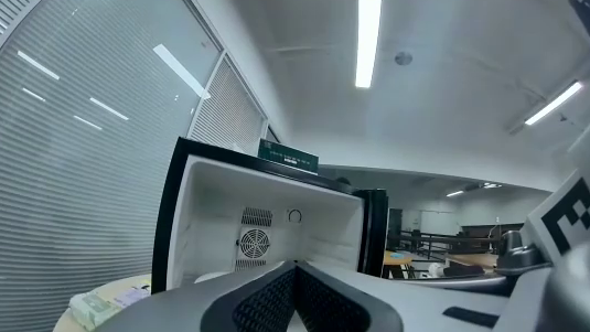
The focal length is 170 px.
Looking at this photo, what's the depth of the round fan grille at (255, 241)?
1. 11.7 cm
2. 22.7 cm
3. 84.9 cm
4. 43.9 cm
4
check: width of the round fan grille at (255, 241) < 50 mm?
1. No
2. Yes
1
